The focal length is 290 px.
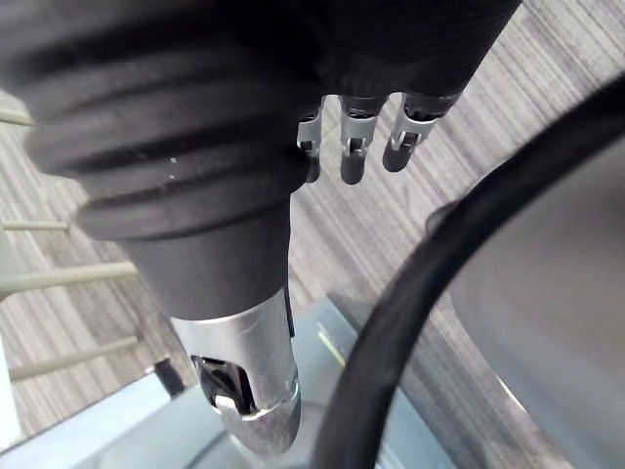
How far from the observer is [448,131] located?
20.62 inches

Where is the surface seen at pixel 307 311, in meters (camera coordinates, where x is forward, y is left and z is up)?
(0.519, -0.006, -0.115)

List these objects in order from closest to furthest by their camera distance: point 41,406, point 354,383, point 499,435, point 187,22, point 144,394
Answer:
point 187,22
point 354,383
point 499,435
point 144,394
point 41,406

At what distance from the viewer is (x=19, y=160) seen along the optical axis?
1000 mm

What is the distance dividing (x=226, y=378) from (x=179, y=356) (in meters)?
0.850

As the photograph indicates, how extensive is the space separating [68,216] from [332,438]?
44.72 inches

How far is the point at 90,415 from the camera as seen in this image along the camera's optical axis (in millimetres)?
633

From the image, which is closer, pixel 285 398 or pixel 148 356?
pixel 285 398

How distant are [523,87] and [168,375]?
100.2 cm

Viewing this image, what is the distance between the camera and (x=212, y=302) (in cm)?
6.4

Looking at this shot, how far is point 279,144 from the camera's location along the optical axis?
5.9 cm

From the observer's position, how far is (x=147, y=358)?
2.817 feet

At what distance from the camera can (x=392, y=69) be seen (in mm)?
76

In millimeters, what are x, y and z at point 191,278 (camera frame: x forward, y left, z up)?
(62, 23, -7)

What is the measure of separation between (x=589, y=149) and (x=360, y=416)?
0.388ft

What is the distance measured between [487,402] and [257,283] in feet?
2.142

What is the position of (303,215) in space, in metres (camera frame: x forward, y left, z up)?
(0.641, 0.001, 0.065)

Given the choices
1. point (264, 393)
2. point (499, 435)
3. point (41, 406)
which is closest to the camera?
point (264, 393)

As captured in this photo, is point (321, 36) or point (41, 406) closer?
point (321, 36)

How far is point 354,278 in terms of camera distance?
2.002 ft

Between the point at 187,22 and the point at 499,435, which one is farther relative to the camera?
the point at 499,435

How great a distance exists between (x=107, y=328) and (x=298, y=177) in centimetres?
106.9

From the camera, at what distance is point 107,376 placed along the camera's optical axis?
931 millimetres
